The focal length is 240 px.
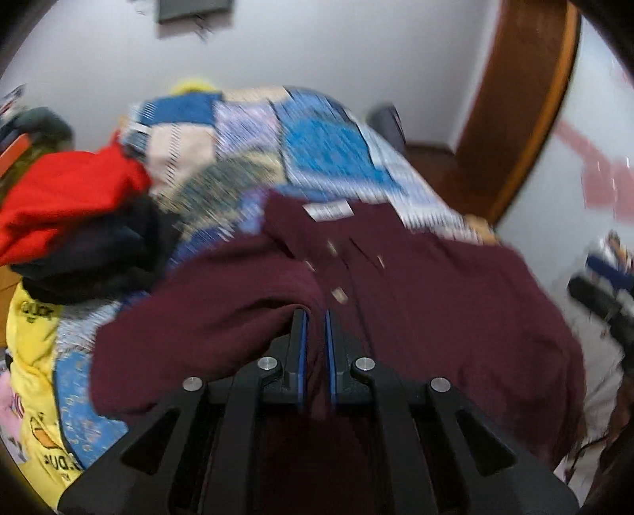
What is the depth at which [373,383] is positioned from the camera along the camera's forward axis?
0.068 m

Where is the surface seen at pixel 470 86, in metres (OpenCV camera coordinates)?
(1.279, -1.419, 1.373)

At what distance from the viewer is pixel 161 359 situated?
0.156m

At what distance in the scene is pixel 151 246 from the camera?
0.285 meters

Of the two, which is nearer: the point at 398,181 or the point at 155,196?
the point at 155,196

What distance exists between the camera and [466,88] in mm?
1401

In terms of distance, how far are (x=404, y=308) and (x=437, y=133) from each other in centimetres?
209.5

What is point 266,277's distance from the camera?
22.7cm

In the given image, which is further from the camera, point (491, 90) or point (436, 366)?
point (491, 90)

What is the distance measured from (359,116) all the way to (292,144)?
4.115ft

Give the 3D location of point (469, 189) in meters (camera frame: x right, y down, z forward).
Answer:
(1.148, -0.498, 1.539)

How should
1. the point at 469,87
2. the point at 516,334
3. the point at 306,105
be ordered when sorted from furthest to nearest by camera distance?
the point at 469,87
the point at 306,105
the point at 516,334

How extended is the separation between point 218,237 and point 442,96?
201.7cm

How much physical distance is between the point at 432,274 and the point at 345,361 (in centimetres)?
24.0

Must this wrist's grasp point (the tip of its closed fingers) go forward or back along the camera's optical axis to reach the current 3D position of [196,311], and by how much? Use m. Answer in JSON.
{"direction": "forward", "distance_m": 0.067}

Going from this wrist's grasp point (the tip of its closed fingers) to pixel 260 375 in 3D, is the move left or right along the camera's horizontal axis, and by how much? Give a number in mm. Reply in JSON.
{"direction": "left", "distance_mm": 18}

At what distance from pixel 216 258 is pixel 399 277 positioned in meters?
0.205

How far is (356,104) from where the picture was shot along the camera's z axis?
4.518 feet

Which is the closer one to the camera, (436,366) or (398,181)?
(436,366)

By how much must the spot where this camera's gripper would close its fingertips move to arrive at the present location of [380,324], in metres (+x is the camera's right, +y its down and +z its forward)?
(0.057, 0.028, 0.082)

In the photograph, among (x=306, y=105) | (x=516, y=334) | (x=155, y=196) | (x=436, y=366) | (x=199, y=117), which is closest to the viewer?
(x=436, y=366)

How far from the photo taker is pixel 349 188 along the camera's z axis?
0.395m

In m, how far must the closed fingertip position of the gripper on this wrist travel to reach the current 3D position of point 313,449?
0.103

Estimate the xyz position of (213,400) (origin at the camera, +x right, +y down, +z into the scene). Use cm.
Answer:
(-3.3, 4.6, 6.2)

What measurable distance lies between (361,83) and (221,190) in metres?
1.405

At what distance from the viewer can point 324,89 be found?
123.8 centimetres

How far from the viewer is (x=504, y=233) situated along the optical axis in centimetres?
102.1
